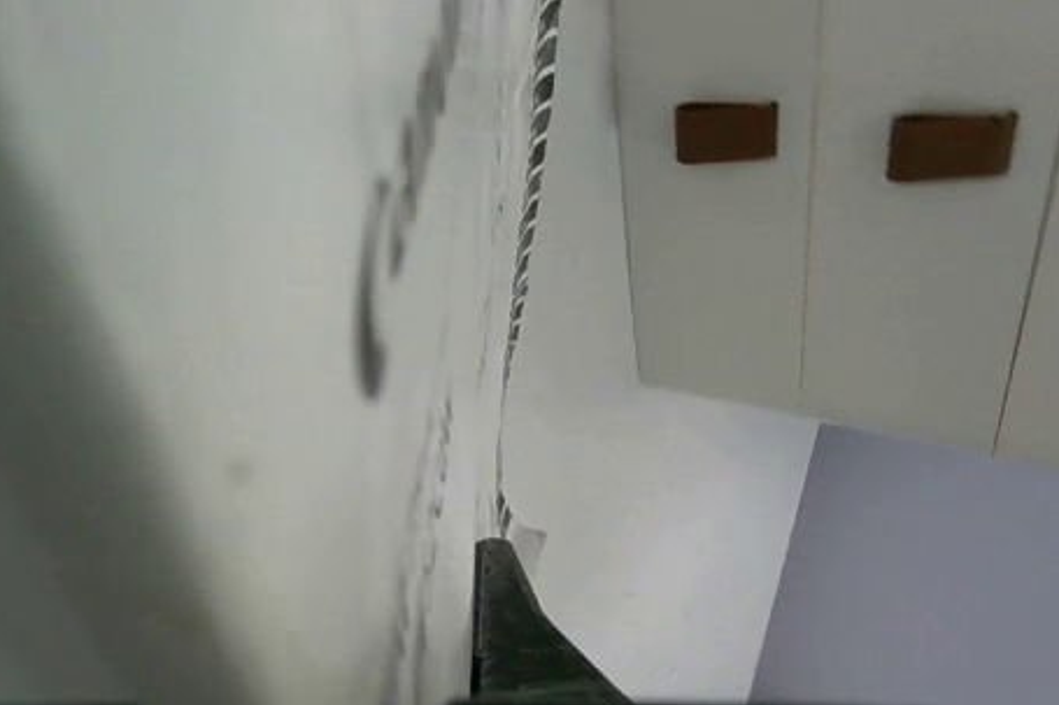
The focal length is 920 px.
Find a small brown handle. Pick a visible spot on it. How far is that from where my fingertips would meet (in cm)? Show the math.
Where the fingertips would meet: at (459, 556), depth ≈ 14.9 cm
Small brown handle: at (936, 143), depth ≈ 29.3 cm
Ahead = object depth - fingertip depth = 29.3 - 14.9 = 14.4 cm
Right of the fingertips ≈ 14.9 cm
Down from the fingertips ≈ -11.7 cm
Straight-line distance = √(ahead² + right² + down²) = √(14.4² + 14.9² + (-11.7)²) = 23.8 cm
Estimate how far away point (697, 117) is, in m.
0.333
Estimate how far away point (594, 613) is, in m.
0.451
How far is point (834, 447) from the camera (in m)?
0.838
